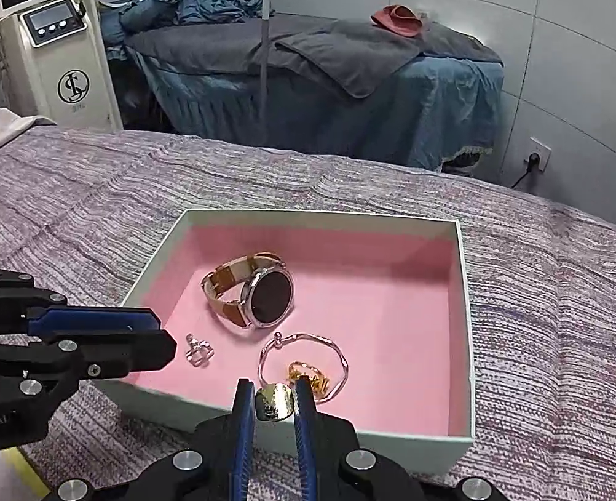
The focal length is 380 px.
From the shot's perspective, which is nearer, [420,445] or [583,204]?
[420,445]

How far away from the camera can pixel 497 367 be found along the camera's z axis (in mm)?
200

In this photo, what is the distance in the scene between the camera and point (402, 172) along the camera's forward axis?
0.39m

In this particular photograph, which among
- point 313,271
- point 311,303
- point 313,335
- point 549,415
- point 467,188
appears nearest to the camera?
point 549,415

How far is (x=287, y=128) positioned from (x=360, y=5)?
0.92 meters

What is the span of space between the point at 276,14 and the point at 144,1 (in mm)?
661

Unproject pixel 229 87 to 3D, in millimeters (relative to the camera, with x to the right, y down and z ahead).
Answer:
(-217, -473, 1000)

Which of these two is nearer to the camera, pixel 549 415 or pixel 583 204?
pixel 549 415

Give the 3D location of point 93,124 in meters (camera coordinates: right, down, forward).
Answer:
(-0.842, -0.532, 1.285)

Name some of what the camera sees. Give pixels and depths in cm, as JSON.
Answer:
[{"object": "watch", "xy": [256, 297], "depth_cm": 22.7}]

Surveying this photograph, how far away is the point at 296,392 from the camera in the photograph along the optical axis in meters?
0.11

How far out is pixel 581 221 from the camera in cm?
30.9

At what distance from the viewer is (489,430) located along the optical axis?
0.565 ft

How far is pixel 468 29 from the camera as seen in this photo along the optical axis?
1.05 metres

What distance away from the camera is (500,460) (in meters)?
0.16

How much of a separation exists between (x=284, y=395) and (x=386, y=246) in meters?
0.16

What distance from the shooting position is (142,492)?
5.9cm

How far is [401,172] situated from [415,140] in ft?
1.51
